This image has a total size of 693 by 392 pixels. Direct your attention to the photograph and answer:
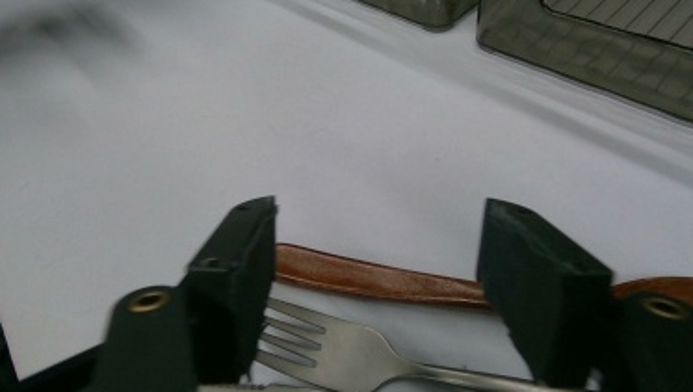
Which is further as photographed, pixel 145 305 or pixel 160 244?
pixel 160 244

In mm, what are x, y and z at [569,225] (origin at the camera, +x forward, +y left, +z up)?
(152, -83, -11)

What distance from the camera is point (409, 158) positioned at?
0.609ft

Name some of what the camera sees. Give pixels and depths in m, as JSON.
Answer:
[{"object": "fork", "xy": [353, 353], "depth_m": 0.137}]

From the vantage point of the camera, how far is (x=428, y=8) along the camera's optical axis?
229mm

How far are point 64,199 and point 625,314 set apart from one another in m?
0.24

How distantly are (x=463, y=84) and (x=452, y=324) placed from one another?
0.12 metres

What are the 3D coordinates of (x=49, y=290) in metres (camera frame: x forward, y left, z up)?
(0.177, 0.134, -0.043)

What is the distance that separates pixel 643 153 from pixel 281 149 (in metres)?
0.16

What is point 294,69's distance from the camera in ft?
0.79

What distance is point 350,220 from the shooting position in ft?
0.56

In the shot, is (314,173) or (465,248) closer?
(465,248)

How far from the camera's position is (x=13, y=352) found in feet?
0.53

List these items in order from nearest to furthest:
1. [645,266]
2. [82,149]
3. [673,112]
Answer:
[645,266]
[673,112]
[82,149]

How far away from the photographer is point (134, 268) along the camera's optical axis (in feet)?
0.58

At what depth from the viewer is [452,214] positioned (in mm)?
165

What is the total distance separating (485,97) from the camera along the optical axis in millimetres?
200

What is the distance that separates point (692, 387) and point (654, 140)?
0.15 m
